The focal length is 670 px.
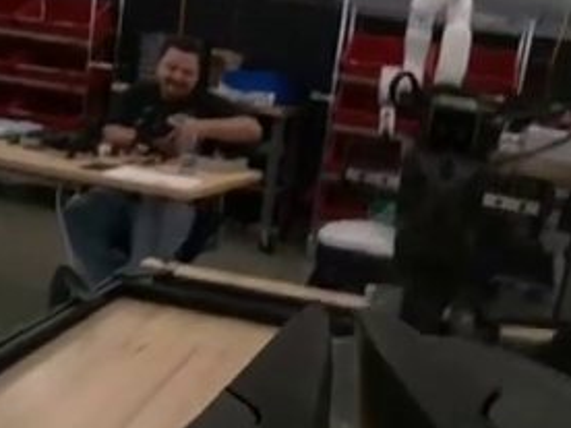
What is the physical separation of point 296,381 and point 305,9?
17.270 feet

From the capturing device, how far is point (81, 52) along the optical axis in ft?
17.528

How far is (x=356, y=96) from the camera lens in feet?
15.851

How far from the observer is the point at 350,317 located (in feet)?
2.737

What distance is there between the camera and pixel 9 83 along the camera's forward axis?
17.663ft

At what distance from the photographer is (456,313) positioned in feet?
2.499

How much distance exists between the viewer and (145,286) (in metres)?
0.845

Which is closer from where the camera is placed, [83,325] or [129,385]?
[129,385]

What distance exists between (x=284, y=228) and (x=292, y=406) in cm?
491.2

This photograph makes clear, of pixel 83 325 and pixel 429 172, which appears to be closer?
pixel 429 172

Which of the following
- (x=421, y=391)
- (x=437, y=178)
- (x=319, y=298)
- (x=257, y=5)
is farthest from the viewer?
(x=257, y=5)

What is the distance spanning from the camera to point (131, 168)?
247.0 cm

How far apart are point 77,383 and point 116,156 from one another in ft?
7.274

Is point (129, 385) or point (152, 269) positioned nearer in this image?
point (129, 385)

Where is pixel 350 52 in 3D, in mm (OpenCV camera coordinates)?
(467, -1155, 4830)

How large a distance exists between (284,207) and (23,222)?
6.040 ft

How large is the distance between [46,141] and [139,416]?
99.69 inches

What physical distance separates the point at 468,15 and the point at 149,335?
219.7 cm

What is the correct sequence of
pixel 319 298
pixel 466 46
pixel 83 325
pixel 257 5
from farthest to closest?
pixel 257 5, pixel 466 46, pixel 319 298, pixel 83 325

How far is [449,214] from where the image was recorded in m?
0.575

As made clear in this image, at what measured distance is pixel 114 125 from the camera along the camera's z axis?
274.8 centimetres

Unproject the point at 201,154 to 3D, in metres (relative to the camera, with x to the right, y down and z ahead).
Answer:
(-0.347, -0.246, 2.788)

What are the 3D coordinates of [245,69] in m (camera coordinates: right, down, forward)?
(-0.309, -1.106, 5.167)
